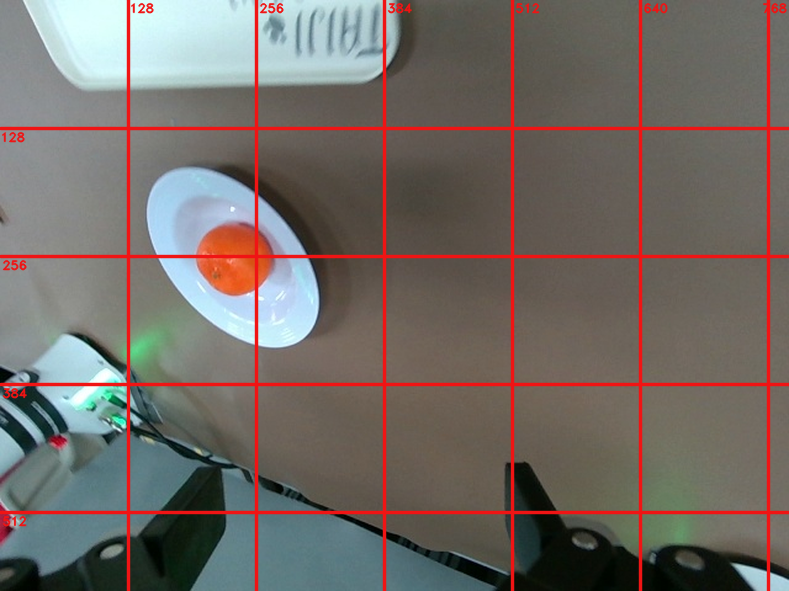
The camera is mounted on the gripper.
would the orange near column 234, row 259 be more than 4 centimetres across Yes
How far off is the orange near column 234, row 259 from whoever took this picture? 47.0 centimetres
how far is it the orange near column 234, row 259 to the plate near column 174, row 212 9.9 centimetres
